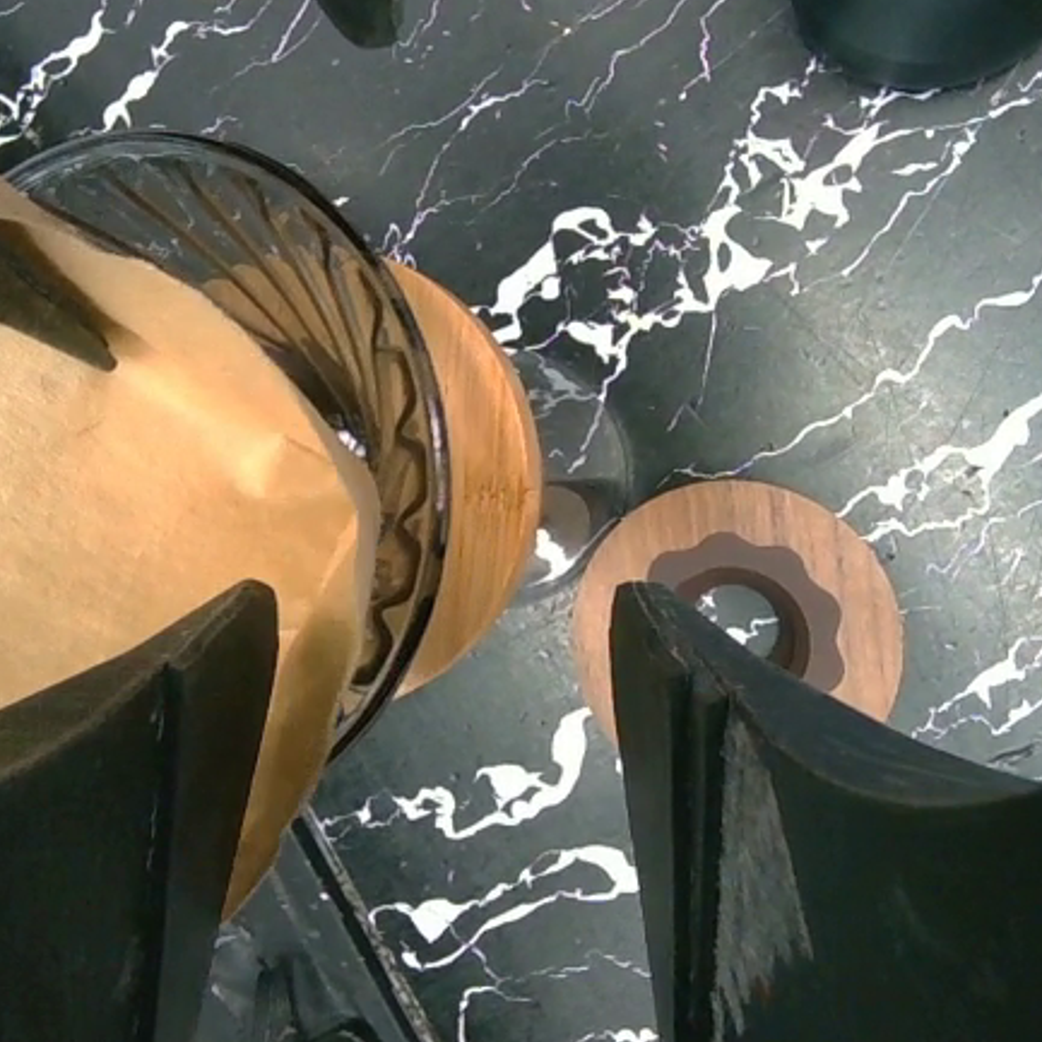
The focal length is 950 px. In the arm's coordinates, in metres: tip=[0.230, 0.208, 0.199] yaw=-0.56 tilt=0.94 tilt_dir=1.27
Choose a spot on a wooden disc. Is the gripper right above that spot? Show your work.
Wooden disc: at (708, 535)
Where the gripper would land: (441, 596)
Gap right in the image ≈ 0.028 m
Gap up in the image ≈ 0.004 m
Image right, in the arm's axes = (cos(yaw), sin(yaw)) = (cos(-0.56), sin(-0.56)) = (0.847, -0.531)
Image up, in the arm's axes = (-sin(yaw), cos(yaw)) = (0.531, 0.847)
Move = gap right × image right + gap up × image up = 0.028 × (0.847, -0.531) + 0.004 × (0.531, 0.847) = (0.026, -0.011) m
New position = tip + move = (0.230, 0.208) + (0.026, -0.011) = (0.256, 0.197) m
Distance to move = √(0.026² + (-0.011)²) = 0.028 m
Lined up (within 0.02 m)? 0.028 ≥ 0.02, so no
